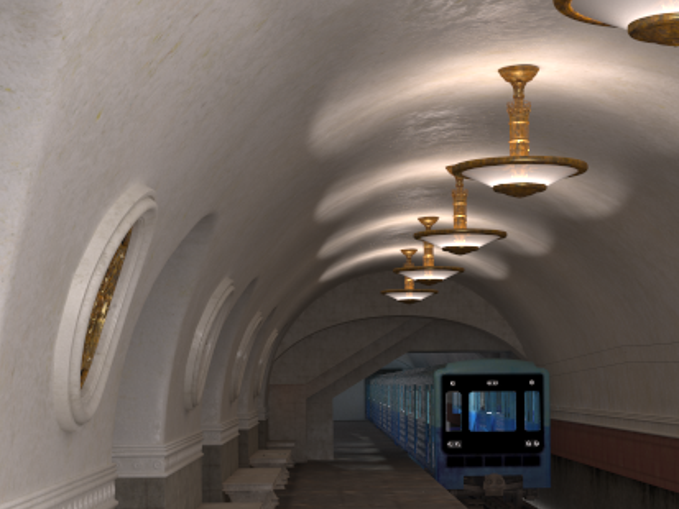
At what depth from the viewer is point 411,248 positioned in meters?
25.3

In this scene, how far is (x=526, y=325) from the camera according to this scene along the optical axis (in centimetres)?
2781

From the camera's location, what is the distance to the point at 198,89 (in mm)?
6862

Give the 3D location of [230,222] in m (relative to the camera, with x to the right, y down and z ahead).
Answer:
(-0.81, -0.23, 11.01)

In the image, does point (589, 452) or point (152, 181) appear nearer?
point (152, 181)

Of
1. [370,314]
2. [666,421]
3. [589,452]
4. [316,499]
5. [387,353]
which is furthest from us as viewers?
[387,353]

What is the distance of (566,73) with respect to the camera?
11014mm

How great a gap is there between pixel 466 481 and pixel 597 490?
18.3 feet

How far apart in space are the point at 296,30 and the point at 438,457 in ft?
65.5

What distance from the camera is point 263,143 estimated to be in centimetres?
959

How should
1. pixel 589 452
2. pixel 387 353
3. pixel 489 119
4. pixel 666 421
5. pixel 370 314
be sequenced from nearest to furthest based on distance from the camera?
pixel 489 119
pixel 666 421
pixel 589 452
pixel 370 314
pixel 387 353

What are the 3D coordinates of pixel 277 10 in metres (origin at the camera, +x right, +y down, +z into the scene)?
(-0.28, -1.12, 6.86)

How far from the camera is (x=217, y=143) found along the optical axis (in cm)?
828

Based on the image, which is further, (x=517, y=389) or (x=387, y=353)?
(x=387, y=353)

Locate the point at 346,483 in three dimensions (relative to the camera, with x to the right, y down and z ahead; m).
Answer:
(0.11, 3.87, 24.40)

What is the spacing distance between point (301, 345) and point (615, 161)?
17675mm

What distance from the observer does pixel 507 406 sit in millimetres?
26799

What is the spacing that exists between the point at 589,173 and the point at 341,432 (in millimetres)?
36306

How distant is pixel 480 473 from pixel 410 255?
14.8 feet

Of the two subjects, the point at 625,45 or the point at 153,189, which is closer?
the point at 153,189

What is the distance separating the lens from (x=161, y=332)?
11246mm

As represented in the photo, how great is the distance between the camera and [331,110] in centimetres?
1032

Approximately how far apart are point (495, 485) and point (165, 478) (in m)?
16.0
